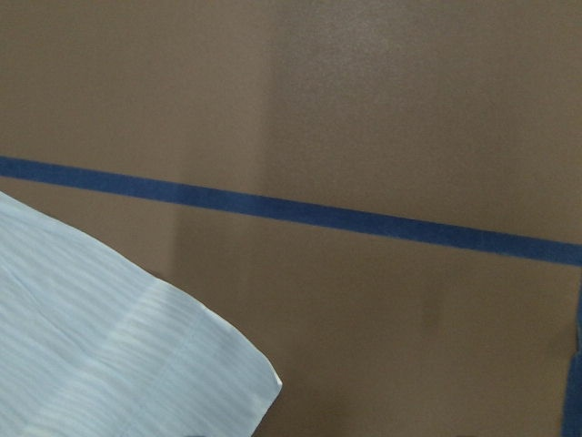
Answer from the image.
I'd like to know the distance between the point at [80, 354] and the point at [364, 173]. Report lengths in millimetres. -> 163 millimetres.
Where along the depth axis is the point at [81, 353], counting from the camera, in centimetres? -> 20.4 centimetres.
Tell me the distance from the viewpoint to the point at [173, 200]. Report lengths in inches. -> 8.2 inches.
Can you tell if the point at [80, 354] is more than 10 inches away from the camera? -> No.
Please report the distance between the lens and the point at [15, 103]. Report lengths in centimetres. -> 21.3 centimetres.
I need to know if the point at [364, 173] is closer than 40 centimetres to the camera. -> Yes.
